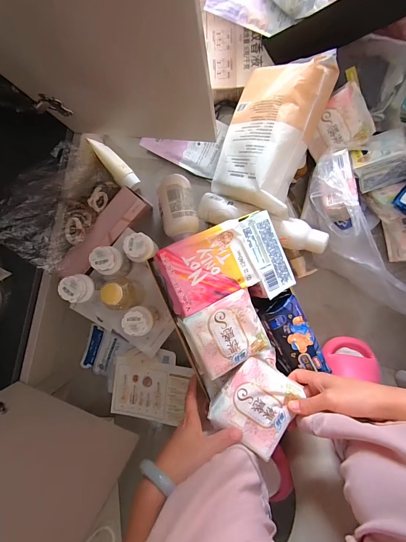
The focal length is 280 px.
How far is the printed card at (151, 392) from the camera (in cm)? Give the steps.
Endpoints: (113, 379), (186, 394)
True size ≈ 16.2 cm
Size in pixels = √((186 - 113)² + (394 - 379)²) = 75 px
Distance from the camera = focal length · true size / size in pixels = 280 · 16.2 / 75 = 60.5 cm
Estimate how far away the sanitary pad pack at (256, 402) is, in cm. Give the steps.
Endpoints: (287, 377), (243, 444)
True size ≈ 11.1 cm
Size in pixels = √((287 - 243)² + (444 - 377)²) = 80 px
Distance from the camera = focal length · true size / size in pixels = 280 · 11.1 / 80 = 38.9 cm
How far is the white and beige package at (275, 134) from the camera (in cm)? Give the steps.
Endpoints: (329, 51), (269, 214)
True size ≈ 32.7 cm
Size in pixels = √((329 - 269)² + (214 - 51)²) = 174 px
Distance from the camera = focal length · true size / size in pixels = 280 · 32.7 / 174 = 52.6 cm
